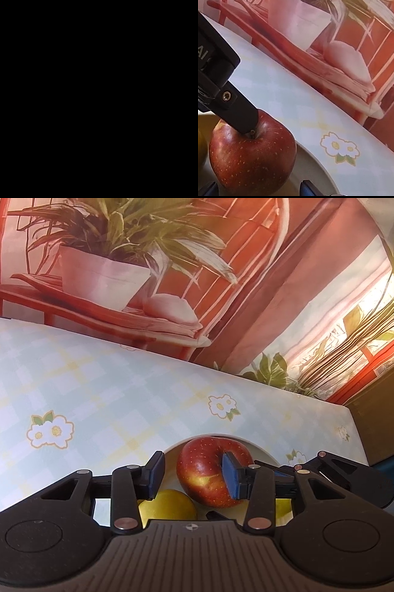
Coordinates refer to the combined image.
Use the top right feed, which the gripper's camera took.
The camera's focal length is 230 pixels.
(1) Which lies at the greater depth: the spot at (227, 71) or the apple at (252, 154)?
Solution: the apple at (252, 154)
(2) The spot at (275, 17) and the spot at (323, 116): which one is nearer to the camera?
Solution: the spot at (323, 116)
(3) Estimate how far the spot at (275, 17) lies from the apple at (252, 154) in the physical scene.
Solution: 34.3 cm
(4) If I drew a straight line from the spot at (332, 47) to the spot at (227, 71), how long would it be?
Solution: 31.0 cm
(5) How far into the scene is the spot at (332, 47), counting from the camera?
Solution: 37.0 cm
